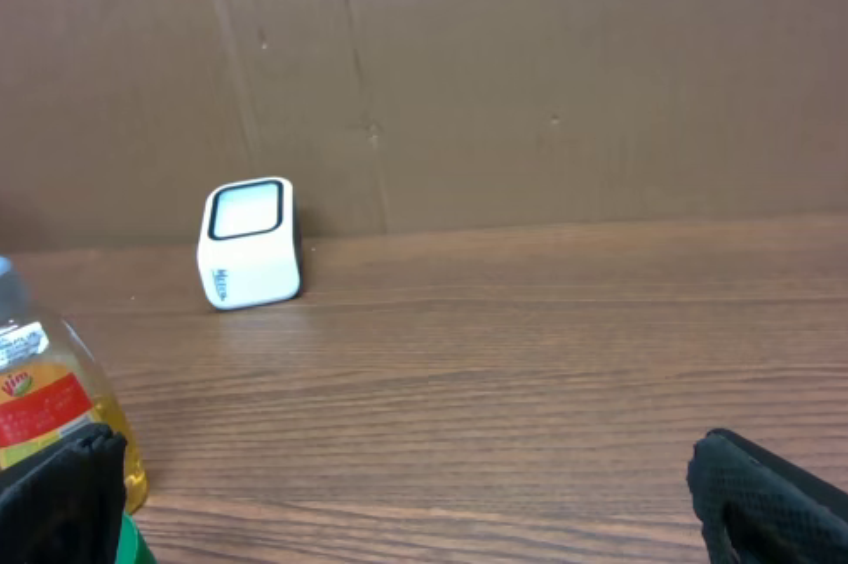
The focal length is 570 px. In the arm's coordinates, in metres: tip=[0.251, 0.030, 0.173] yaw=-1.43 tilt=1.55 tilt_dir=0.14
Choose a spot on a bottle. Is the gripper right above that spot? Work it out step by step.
Bottle: at (20, 373)
Where the gripper would land: below the image
Error right in the image ≈ -0.209 m
Error up in the image ≈ 0.148 m
Image right, in the arm's axes = (cos(yaw), sin(yaw)) = (cos(-1.43), sin(-1.43)) = (0.140, -0.990)
Image up, in the arm's axes = (-sin(yaw), cos(yaw)) = (0.990, 0.140)
Move = error right * image right + error up * image up = -0.209 * (0.140, -0.990) + 0.148 * (0.990, 0.140) = (0.117, 0.228) m
New position = tip + move = (0.251, 0.030) + (0.117, 0.228) = (0.368, 0.258) m
Length of the move = sqrt(0.117^2 + 0.228^2) = 0.256 m
Lined up (within 0.02 m)? 0.256 >= 0.02, so no
